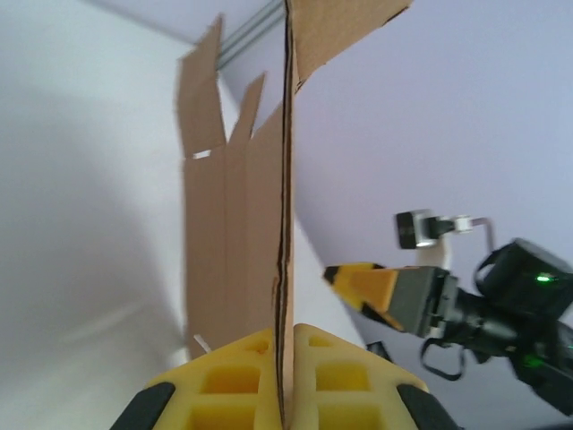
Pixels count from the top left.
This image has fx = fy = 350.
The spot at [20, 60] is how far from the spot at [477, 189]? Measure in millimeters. 659 millimeters.
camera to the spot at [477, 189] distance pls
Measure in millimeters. 607 millimeters.
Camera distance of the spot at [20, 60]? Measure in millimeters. 334 millimeters.
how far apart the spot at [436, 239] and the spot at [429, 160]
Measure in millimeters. 301 millimeters.
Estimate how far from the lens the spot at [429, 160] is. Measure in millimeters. 631 millimeters.
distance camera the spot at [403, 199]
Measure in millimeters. 661 millimeters.
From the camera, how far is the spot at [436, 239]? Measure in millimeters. 375 millimeters.
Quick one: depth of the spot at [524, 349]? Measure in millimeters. 357 millimeters.
